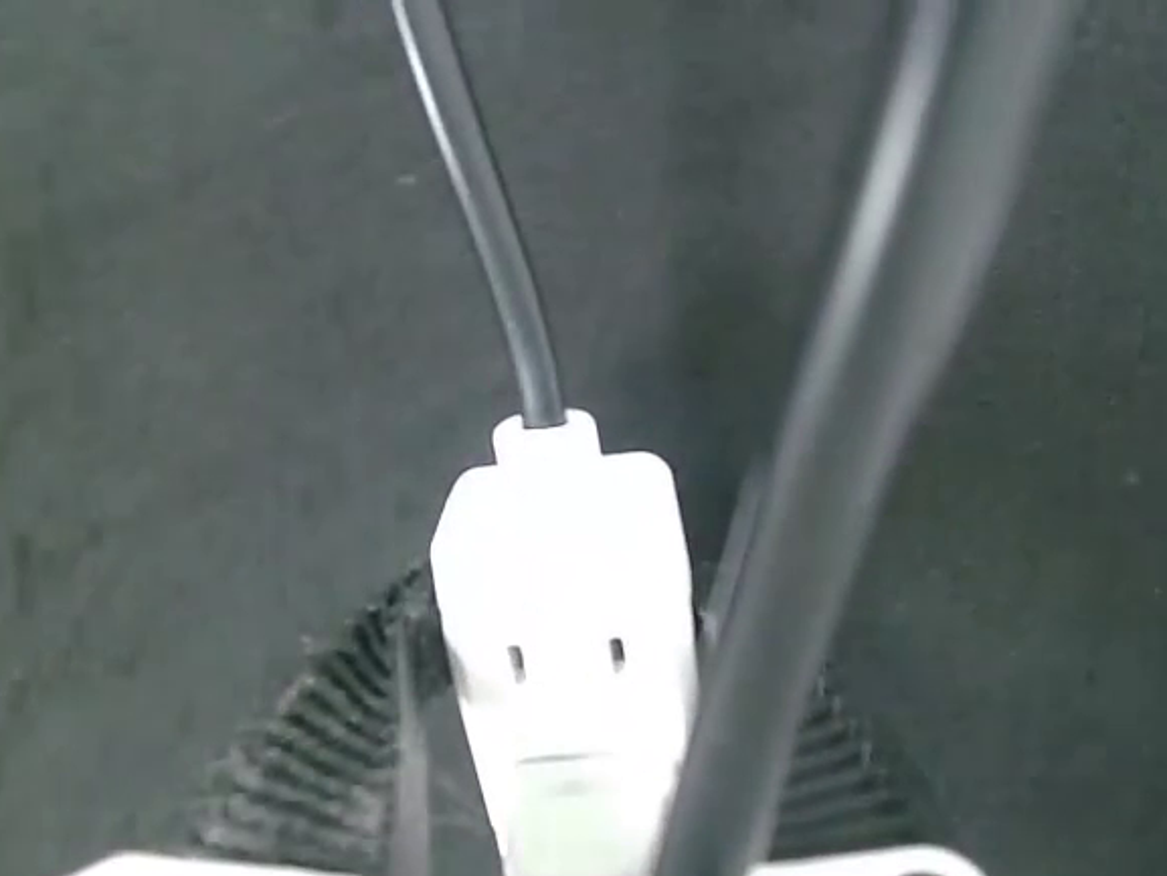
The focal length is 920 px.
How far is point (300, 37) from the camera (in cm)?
14.1
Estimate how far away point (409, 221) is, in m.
0.14
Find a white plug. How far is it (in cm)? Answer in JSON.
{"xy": [561, 551], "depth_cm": 10.8}
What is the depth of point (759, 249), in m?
0.14
